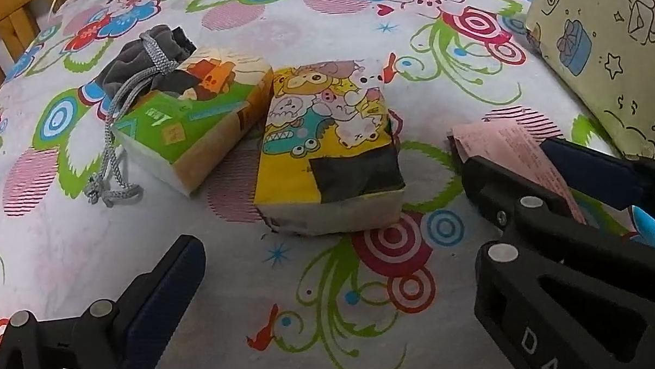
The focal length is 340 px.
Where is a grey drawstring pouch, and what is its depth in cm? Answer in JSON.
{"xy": [145, 68], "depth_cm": 15.9}
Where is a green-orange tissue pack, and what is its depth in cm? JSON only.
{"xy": [194, 112], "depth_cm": 14.2}
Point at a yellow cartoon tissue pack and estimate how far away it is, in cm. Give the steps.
Pixel: (330, 145)
Edges: (261, 153), (394, 142)
Size in pixels = √((394 - 261)² + (153 - 142)²) = 133 px
Real size ≈ 4.9 cm
Distance = focal length × real size / size in pixels = 340 × 4.9 / 133 = 12.5 cm
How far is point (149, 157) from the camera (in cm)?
12.9
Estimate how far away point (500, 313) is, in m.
0.061
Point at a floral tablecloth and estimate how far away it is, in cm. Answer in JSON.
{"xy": [335, 3], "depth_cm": 25.7}
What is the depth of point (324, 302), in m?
0.108
